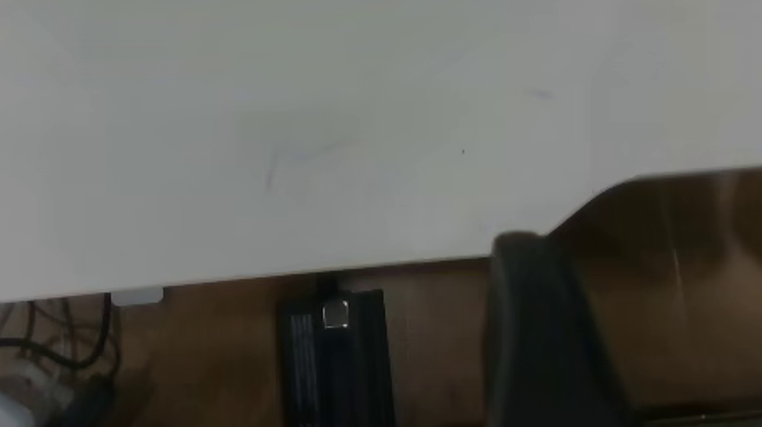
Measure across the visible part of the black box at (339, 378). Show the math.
Actual span ~ 12.8 cm
Edges: (282, 384), (391, 374)
Span in pixels = sqrt((391 - 282)**2 + (384 - 374)**2) = 109 px
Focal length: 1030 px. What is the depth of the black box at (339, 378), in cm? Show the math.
Depth = focal length * actual span / span in pixels = 1030 * 12.8 / 109 = 121.0 cm
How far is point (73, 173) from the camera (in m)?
0.400
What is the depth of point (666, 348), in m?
1.242
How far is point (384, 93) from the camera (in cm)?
40.4
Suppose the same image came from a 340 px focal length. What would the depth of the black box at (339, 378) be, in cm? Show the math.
Depth = focal length * actual span / span in pixels = 340 * 12.8 / 109 = 39.9 cm
